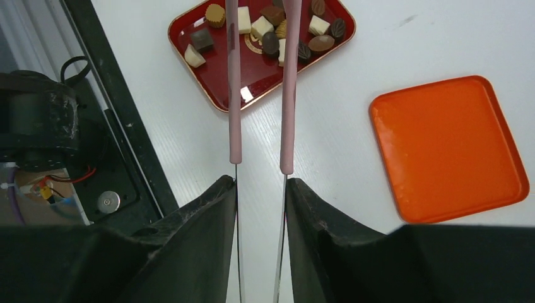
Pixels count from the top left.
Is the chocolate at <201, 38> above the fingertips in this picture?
Yes
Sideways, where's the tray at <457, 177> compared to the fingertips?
26.9 centimeters right
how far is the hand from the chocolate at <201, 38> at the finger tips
Roughly 30.4 centimeters
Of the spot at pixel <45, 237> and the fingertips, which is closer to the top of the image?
The fingertips
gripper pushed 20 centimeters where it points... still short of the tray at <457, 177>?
No
